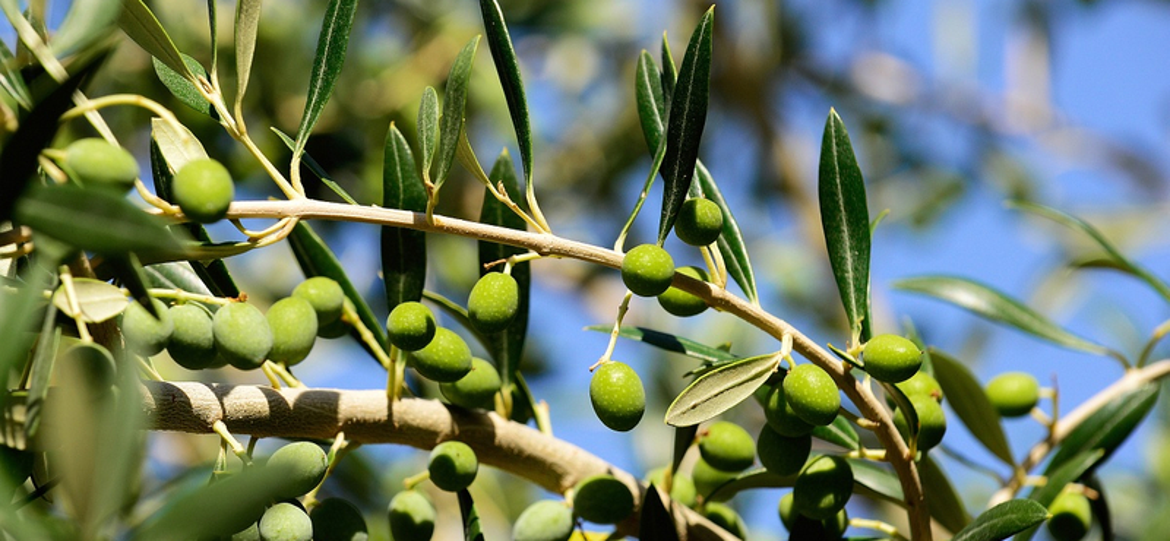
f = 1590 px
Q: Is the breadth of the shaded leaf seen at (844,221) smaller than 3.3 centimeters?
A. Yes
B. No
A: A.
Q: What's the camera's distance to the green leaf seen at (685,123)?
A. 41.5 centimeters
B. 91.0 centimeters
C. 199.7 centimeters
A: A.
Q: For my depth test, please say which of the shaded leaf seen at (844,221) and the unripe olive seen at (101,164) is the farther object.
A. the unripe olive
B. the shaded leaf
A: B.
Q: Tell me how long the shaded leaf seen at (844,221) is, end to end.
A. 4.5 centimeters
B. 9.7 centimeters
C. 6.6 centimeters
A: C.
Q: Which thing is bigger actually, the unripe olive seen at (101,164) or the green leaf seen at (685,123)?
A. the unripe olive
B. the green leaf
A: B.
